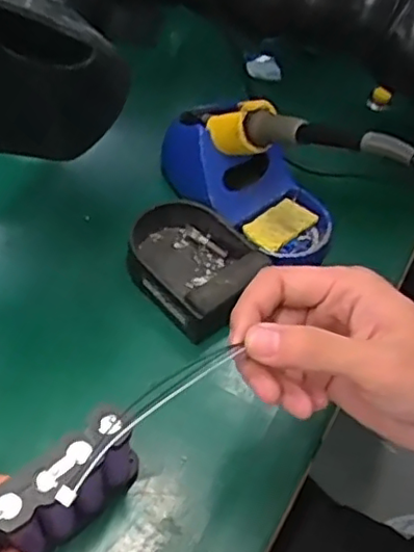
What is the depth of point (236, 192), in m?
0.46
